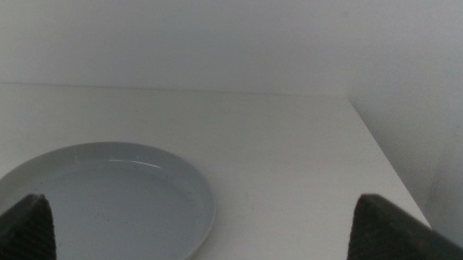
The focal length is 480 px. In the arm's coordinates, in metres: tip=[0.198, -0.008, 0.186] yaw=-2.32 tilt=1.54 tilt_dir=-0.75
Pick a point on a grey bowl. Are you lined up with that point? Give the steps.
Grey bowl: pixel (97, 215)
Where the gripper would land if lowered vertically: below the picture
Offset right in the picture ≈ -0.068 m
Offset up in the picture ≈ 0.242 m
Picture right, in the arm's axes = (cos(yaw), sin(yaw)) = (cos(-2.32), sin(-2.32)) = (-0.681, -0.732)
Picture up, in the arm's axes = (-sin(yaw), cos(yaw)) = (0.732, -0.681)
Move = offset right × picture right + offset up × picture up = -0.068 × (-0.681, -0.732) + 0.242 × (0.732, -0.681) = (0.223, -0.115) m
Target = tip + move = (0.198, -0.008) + (0.223, -0.115) = (0.421, -0.123) m
Distance to move = √(0.223² + (-0.115)²) = 0.251 m
Lined up (within 0.02 m)? 0.251 ≥ 0.02, so no
